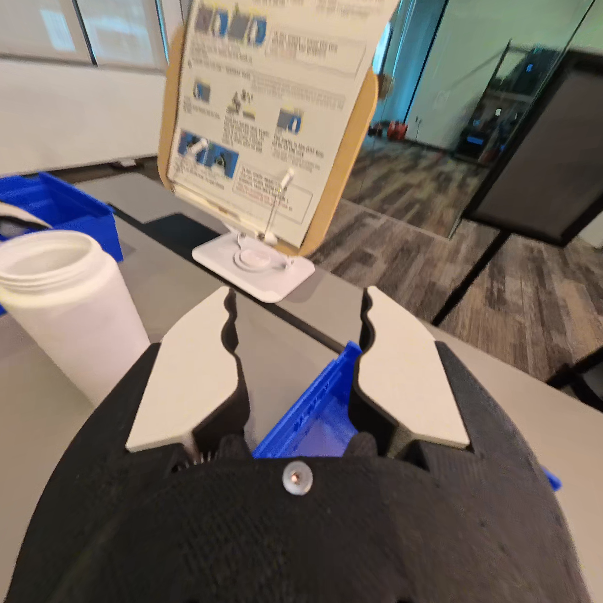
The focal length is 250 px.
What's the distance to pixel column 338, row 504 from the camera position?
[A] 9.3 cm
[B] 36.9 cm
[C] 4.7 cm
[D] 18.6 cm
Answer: [C]
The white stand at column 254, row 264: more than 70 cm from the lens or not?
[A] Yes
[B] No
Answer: [B]
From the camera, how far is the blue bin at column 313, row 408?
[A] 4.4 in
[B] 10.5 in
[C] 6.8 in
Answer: [B]
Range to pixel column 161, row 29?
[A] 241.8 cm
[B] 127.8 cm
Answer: [A]
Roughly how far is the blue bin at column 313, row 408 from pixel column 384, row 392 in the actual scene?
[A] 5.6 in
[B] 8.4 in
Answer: [B]
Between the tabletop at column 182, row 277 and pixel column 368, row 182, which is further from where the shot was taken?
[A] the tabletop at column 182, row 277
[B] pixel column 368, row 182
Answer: [B]
